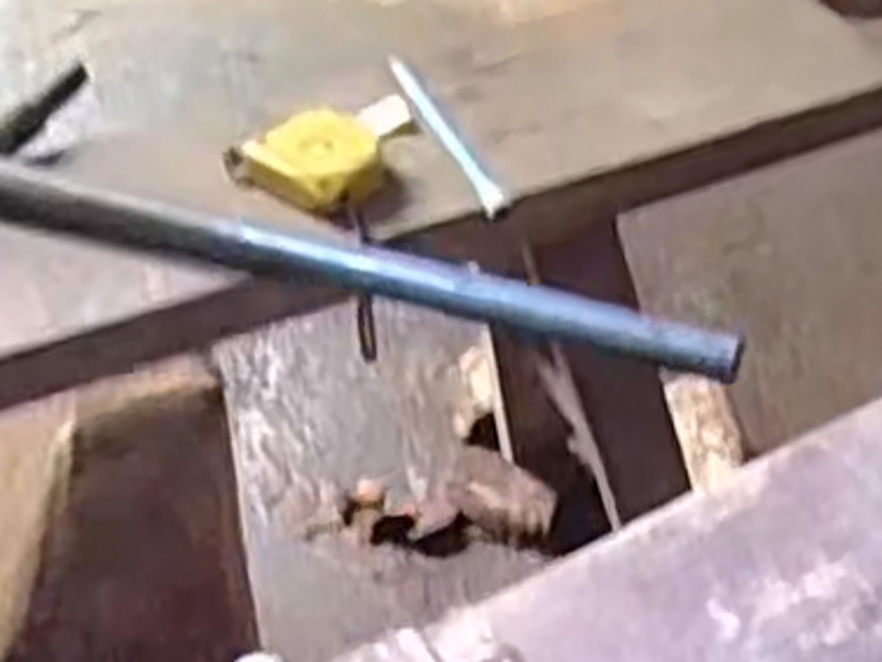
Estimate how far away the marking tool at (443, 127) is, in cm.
75.3
